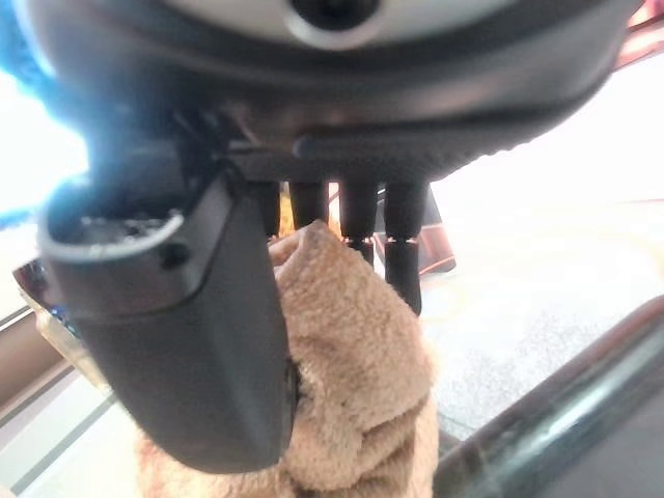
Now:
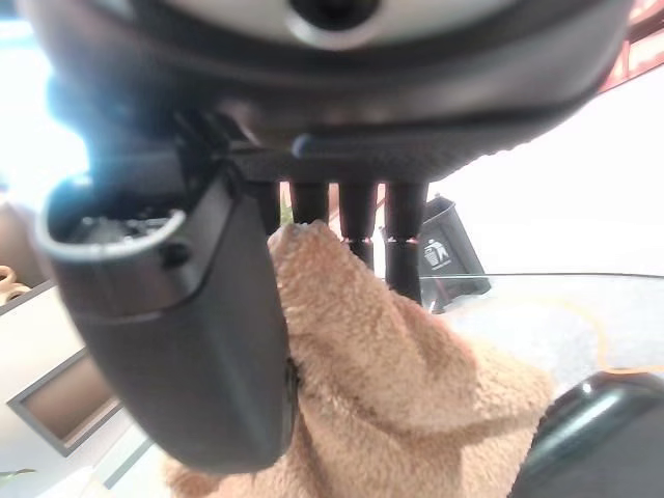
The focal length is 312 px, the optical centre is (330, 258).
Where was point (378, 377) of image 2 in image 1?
moved
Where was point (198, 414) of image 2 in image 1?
on the gripper
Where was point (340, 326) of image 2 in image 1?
moved
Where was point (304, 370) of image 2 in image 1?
moved
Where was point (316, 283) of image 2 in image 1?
moved
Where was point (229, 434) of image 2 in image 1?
on the gripper
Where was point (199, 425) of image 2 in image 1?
on the gripper
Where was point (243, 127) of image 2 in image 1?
on the gripper
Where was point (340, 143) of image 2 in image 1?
on the gripper
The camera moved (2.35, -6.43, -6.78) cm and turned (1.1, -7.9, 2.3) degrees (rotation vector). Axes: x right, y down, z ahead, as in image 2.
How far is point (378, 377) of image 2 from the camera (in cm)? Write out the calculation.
Match in image 1: it moved, so can't triangulate
Depth by eye ≈ 8.1 cm
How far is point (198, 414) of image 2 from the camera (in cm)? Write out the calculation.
Match in image 1: it moves with the camera, so can't triangulate
Depth by eye ≈ 5.5 cm
